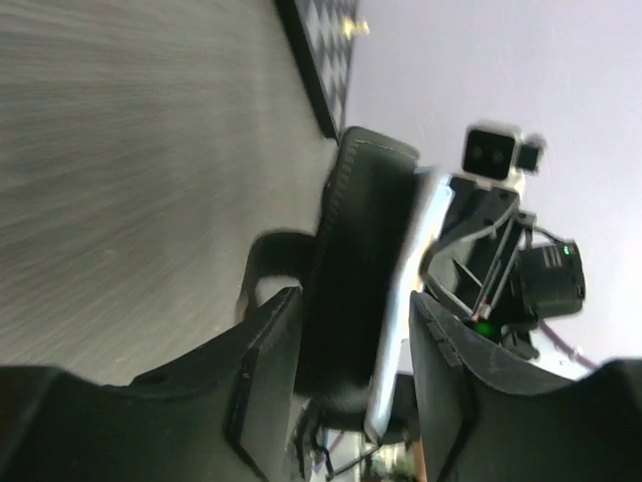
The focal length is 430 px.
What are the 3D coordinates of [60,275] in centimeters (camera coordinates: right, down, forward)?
(-10.3, 1.4, 18.0)

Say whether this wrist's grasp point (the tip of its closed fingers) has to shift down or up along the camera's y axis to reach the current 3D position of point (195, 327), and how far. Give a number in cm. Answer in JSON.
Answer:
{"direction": "down", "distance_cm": 3.6}

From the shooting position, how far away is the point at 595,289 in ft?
2.463

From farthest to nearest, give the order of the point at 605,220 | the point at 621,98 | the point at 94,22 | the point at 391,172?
the point at 605,220 → the point at 621,98 → the point at 94,22 → the point at 391,172

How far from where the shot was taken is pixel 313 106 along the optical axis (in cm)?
52.4

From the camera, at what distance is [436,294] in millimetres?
272

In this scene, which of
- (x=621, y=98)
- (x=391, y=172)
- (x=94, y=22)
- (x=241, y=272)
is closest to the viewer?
(x=391, y=172)

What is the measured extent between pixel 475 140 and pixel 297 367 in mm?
263

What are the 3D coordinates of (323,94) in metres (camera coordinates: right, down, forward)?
(0.004, -0.167, 0.498)

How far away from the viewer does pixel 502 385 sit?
6.3cm

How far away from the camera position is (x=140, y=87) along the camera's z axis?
0.728 ft

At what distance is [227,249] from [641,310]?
2.616ft

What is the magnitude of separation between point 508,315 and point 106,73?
0.366m

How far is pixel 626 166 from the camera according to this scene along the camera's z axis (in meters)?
0.666

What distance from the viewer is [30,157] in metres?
0.166

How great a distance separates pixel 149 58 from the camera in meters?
0.228

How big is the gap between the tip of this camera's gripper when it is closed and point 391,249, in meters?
0.022

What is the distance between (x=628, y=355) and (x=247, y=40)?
34.06 inches

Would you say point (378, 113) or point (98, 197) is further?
point (378, 113)

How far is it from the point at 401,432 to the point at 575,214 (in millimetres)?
480

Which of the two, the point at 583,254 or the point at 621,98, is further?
the point at 583,254

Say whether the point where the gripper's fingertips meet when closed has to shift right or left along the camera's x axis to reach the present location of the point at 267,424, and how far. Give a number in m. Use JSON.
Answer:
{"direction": "left", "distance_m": 0.023}

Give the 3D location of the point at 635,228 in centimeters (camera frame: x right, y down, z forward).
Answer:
(54.4, -2.2, 69.8)

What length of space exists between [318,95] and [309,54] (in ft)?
0.215

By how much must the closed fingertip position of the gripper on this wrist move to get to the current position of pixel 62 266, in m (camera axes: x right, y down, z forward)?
(-0.113, -0.008, 0.033)

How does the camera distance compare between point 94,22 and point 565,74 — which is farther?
point 565,74

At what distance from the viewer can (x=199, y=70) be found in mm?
274
